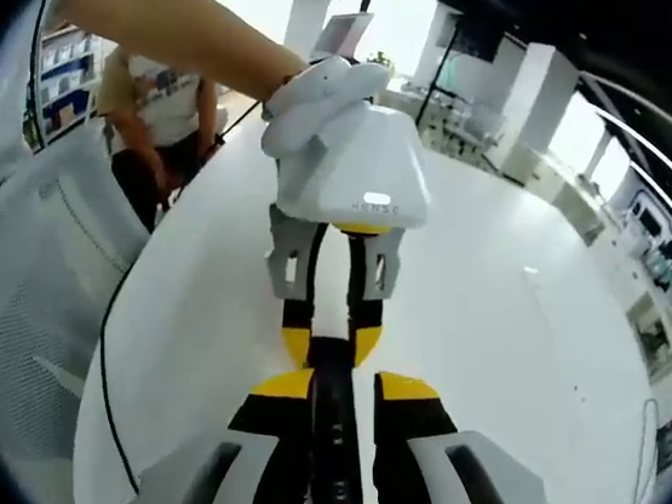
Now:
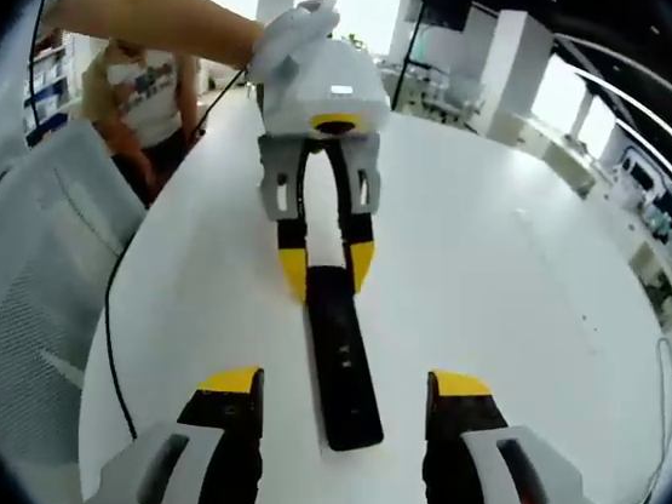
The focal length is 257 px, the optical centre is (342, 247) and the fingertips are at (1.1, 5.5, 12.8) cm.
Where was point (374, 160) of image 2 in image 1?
[397, 244]
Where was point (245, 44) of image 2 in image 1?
[264, 76]
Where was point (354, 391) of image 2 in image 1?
[340, 465]
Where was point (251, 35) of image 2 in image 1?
[276, 67]
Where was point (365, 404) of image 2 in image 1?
[350, 476]
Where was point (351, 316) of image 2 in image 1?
[347, 391]
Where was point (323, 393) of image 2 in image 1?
[315, 463]
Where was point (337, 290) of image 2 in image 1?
[336, 362]
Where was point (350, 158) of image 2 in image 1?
[368, 237]
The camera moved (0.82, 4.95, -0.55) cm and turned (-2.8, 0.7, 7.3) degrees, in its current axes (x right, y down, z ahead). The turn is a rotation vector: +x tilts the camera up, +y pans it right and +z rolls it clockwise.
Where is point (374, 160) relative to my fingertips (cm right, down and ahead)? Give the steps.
Same point in image 1: (397, 244)
Lens distortion: small
Corrected for the turn = (397, 244) rotated by (2.8, -0.7, -7.3) degrees = (392, 225)
Shift in y = 225 - 160 = 65 px
Pixels from centre = 225 - 247 = -22 px
Depth = (focal length * move down - pixels from centre * move ahead) / shift = (257 * 4.95 - (-22) * (-0.55)) / 65 = (1272.15 - 12.1) / 65 = 1260.05 / 65 = 19.4 cm
Right of the camera: about 2.6 cm
Down from the camera: about -6.9 cm
From the fingertips = (right, down, depth) - fingertips = (2.6, -6.9, 19.4) - (1.1, 5.5, 12.8) = (1.5, -12.4, 6.6) cm
Between the fingers? no
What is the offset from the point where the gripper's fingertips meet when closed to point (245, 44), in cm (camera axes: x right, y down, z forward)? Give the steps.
Same point in image 1: (264, 76)
Lens distortion: too large to triangulate
Depth: about 16.1 cm
Right of the camera: about -8.5 cm
Down from the camera: about -17.9 cm
From the fingertips = (right, down, depth) - fingertips = (-8.5, -17.9, 16.1) - (1.1, 5.5, 12.8) = (-9.6, -23.4, 3.3) cm
Between the fingers? no
